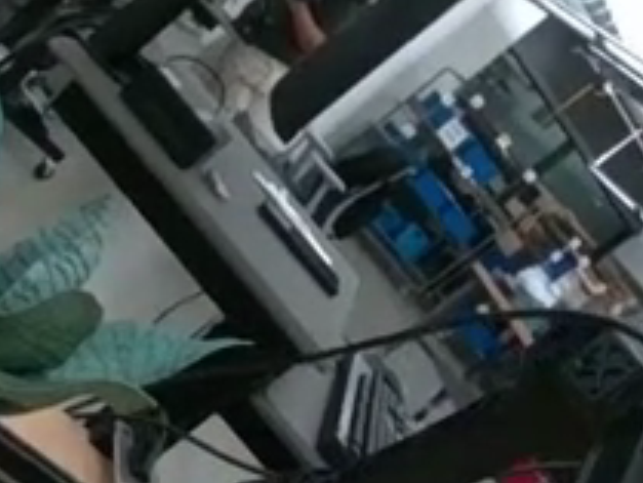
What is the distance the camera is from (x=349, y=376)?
4.206ft

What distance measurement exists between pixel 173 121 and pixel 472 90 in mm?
4203

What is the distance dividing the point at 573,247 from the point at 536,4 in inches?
48.43

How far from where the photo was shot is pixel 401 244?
5149mm

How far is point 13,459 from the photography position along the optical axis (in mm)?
682

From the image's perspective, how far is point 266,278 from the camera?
3.660ft

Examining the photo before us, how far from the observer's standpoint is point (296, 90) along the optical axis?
1.056 metres

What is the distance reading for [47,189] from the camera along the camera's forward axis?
3403mm

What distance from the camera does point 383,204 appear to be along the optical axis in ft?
16.974

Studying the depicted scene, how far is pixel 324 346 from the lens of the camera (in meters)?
1.133

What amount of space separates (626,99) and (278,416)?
4409 mm

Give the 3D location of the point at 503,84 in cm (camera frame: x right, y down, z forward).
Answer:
(91.4, -77.5, 516.7)

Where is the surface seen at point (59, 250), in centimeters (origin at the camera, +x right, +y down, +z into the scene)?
(-14.2, 0.6, 54.3)

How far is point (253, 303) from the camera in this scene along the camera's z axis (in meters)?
1.087

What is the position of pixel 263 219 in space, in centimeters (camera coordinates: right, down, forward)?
(-7.5, -2.4, 128.3)
